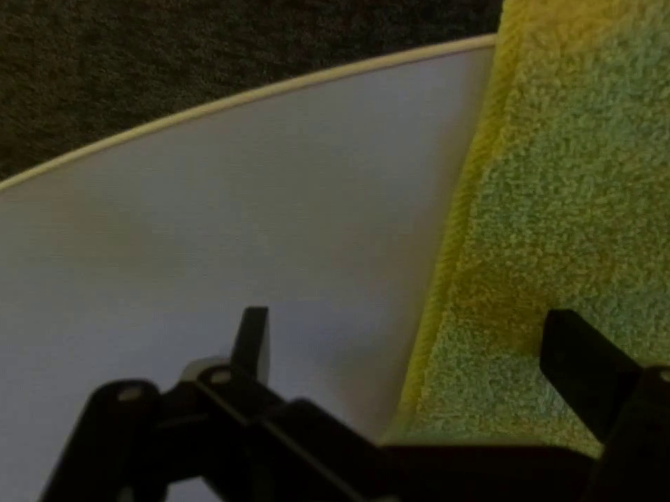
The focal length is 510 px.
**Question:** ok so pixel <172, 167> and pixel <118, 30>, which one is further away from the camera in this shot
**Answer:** Pixel <118, 30>

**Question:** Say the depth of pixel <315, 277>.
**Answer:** About 17.4 cm

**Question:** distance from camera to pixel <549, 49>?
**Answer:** About 13.9 cm

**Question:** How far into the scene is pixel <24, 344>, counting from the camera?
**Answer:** About 19.4 cm

